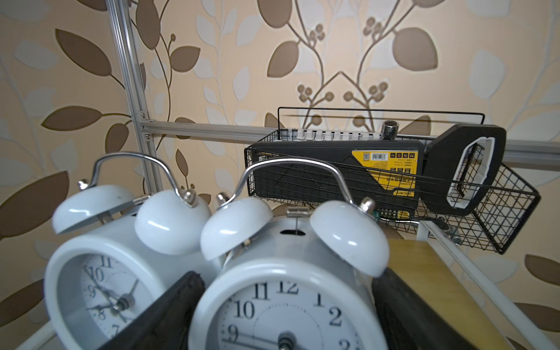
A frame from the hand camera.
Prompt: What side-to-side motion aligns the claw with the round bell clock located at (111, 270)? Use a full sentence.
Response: The horizontal offset in the image from the tool tip to the round bell clock located at (111, 270) is 9.1 cm left.

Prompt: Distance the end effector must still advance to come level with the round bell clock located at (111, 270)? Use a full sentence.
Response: The approach-axis offset between the TCP and the round bell clock located at (111, 270) is 0.6 cm.

